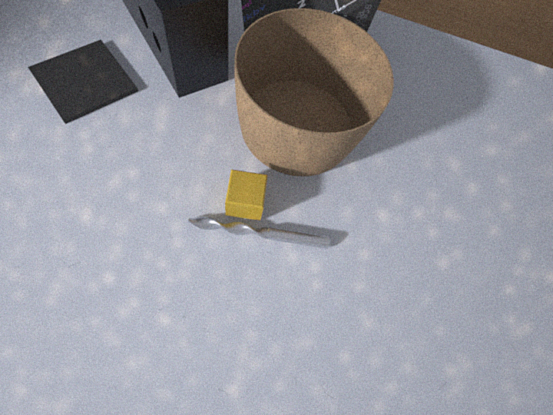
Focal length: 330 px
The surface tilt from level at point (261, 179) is 2°.
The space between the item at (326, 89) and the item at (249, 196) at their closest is 0.017 metres.
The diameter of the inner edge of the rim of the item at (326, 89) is 0.112 metres.
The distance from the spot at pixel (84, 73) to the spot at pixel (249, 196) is 0.188 metres.
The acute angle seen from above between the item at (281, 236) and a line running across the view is 7°.
